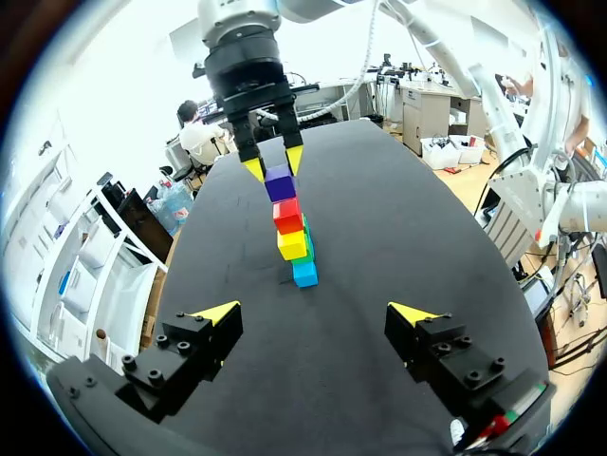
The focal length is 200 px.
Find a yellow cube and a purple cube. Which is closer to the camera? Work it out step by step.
Yellow cube: at (291, 244), depth: about 24.4 cm
Purple cube: at (279, 180), depth: about 21.6 cm
Compare the depths: 21.6 < 24.4
Closer to the camera: purple cube
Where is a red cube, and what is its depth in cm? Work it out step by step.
Pixel: (287, 214)
Endpoints: (274, 220), (301, 212)
Span in the image = sqrt((301 - 274)^2 + (220 - 212)^2) = 28 px
Physical span: about 3.3 cm
Depth = focal length * physical span / span in the image = 200 * 3.3 / 28 = 23.6 cm
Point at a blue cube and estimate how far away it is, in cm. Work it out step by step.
Pixel: (304, 271)
Endpoints: (293, 277), (315, 273)
Span in the image = sqrt((315 - 293)^2 + (277 - 273)^2) = 22 px
Physical span: about 3.2 cm
Depth = focal length * physical span / span in the image = 200 * 3.2 / 22 = 29.1 cm
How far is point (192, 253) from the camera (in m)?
0.40
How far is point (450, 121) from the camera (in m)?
1.56
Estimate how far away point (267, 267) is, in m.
0.34
